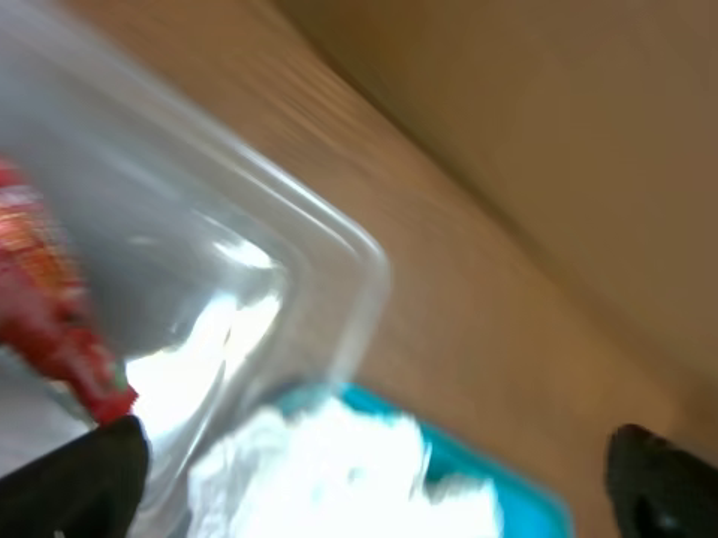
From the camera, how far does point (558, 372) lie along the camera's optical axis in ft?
1.35

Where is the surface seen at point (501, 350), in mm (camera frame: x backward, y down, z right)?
(-384, 65, 114)

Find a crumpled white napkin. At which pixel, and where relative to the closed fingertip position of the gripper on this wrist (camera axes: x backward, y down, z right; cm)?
(319, 464), offset (-20.7, 8.7, -2.8)

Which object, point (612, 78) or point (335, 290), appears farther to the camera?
point (335, 290)

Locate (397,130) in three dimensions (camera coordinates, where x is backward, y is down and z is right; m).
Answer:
(-0.340, -0.097, 0.027)

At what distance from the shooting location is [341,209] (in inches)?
12.66

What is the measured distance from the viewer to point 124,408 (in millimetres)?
222

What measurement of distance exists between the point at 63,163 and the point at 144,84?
0.06 m

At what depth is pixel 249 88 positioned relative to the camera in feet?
0.97

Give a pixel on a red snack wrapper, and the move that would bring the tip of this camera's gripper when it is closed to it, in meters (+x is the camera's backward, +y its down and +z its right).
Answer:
(21, 284), offset (-0.106, -0.028, -0.140)

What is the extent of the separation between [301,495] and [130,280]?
0.16 metres

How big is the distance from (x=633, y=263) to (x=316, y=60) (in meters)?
0.26

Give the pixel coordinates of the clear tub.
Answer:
(334,256)

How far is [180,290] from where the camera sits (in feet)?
0.90

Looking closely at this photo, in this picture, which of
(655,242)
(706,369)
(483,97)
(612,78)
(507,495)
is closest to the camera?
(612,78)

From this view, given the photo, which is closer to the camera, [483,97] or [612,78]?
[612,78]

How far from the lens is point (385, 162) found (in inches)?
13.27

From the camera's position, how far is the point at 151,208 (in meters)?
0.27

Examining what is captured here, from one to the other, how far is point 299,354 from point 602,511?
34.1 centimetres

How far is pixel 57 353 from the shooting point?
20.6 centimetres
